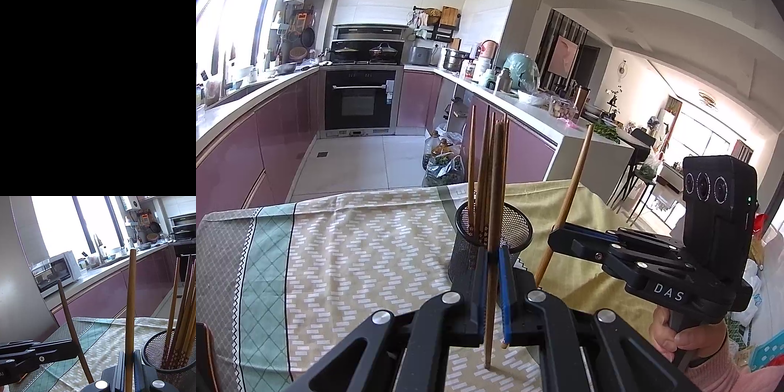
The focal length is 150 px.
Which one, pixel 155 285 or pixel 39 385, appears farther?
pixel 155 285

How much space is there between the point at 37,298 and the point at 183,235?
2381 mm

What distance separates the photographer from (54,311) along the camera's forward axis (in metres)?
0.863

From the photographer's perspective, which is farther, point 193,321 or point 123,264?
point 123,264

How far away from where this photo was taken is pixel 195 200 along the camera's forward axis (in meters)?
1.902

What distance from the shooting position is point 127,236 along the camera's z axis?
2.402 meters

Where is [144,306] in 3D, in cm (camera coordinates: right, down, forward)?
(50.5, 13.6, 158.5)

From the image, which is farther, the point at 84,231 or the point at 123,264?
the point at 84,231

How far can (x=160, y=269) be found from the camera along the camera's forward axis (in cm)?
198.4

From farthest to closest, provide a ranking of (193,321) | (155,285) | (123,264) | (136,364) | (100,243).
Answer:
(155,285) > (100,243) > (123,264) > (193,321) > (136,364)

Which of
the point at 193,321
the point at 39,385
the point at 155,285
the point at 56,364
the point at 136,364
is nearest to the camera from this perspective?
the point at 136,364

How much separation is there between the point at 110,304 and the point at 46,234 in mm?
1108

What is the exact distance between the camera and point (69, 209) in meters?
1.795

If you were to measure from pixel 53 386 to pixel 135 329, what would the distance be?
0.934ft

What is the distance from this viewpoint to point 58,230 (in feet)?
5.493

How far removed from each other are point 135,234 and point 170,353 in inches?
101.20

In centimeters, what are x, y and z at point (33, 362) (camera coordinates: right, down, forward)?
(-6.4, 6.1, 12.3)

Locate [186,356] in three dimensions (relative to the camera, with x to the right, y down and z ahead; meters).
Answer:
(0.124, 0.087, 0.173)

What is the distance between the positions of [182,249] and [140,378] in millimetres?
2461

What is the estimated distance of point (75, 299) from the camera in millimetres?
975

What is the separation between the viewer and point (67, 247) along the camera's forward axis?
175.9 cm

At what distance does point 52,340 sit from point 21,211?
1.421m

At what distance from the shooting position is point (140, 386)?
7.0cm
